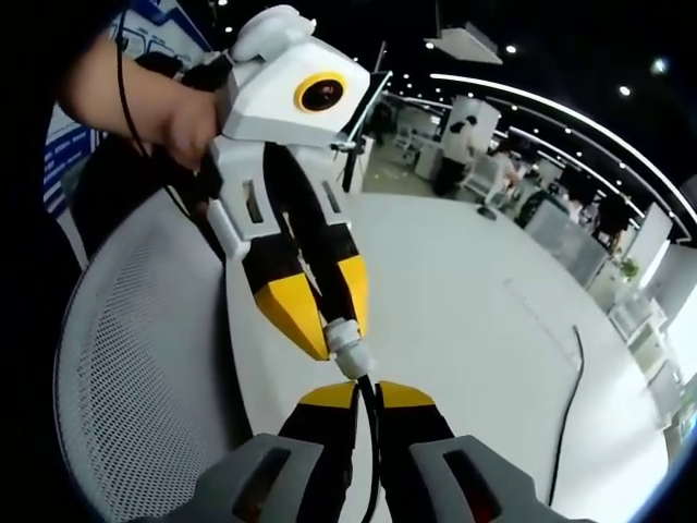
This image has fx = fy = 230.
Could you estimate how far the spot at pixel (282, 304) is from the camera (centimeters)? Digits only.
9.8
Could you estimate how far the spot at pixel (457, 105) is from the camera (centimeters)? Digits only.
427.7
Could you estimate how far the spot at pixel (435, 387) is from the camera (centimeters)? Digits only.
25.6
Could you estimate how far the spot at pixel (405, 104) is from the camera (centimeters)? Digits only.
441.2
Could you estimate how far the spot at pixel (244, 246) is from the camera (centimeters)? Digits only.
9.3
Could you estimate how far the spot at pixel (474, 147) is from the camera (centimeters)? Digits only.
276.7
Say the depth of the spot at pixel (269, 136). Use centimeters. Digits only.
10.1
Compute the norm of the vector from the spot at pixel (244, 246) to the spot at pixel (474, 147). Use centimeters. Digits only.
369.2
